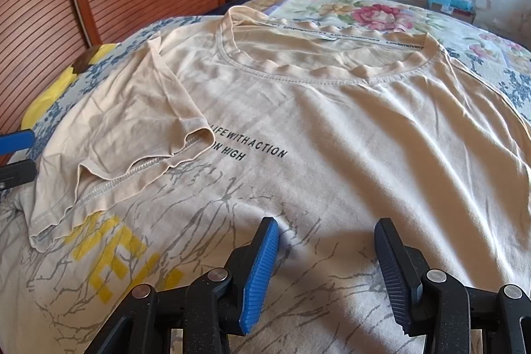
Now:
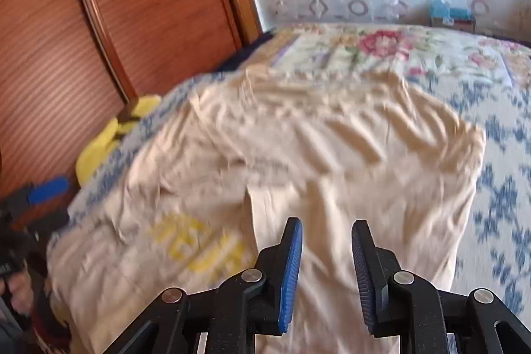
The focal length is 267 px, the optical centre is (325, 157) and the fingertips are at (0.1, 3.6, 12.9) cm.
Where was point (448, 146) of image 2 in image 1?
[516, 151]
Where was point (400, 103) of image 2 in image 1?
[445, 80]
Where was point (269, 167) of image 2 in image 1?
[251, 147]
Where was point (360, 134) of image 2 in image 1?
[398, 112]
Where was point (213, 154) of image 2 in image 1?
[164, 119]
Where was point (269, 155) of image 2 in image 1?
[252, 129]
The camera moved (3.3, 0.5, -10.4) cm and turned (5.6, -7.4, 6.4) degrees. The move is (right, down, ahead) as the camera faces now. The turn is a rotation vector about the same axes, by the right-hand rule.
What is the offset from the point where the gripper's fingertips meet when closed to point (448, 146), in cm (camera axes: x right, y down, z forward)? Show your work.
In image 1: (516, 151)
Lens distortion: too large to triangulate
Depth ≈ 23.4 cm
Right of the camera ≈ 11.7 cm
Down from the camera ≈ -1.0 cm
From the fingertips = (right, down, depth) − fingertips = (11.7, -1.0, 23.4) − (0.1, 3.6, 12.9) = (11.6, -4.6, 10.5) cm
Is that point where the fingertips would close? no
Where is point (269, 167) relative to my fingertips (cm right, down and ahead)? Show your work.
In image 1: (251, 147)
Lens distortion: small
With the camera's turn undone = (251, 147) rotated by (-5.6, 7.4, -6.4) degrees = (288, 179)
Shift in x = 288 − 269 = 19 px
Pixels from centre = 288 − 325 = -37 px
Depth = (focal length × move right − pixels from centre × move ahead) ÷ shift = (267 × 3.3 − (-37) × (-10.4)) ÷ 19 = (881.1 − 384.8) ÷ 19 = 496.3 ÷ 19 = 26.1 cm
Right of the camera = (x − centre x) × depth ÷ focal length = (269 − 325) × 26.1 ÷ 267 = -5.5 cm
Down from the camera = (y − centre y) × depth ÷ focal length = (167 − 157) × 26.1 ÷ 267 = 1.0 cm
From the fingertips = (right, down, depth) − fingertips = (-5.5, 1.0, 26.1) − (0.1, 3.6, 12.9) = (-5.6, -2.6, 13.2) cm
Is that point where the fingertips would close? no
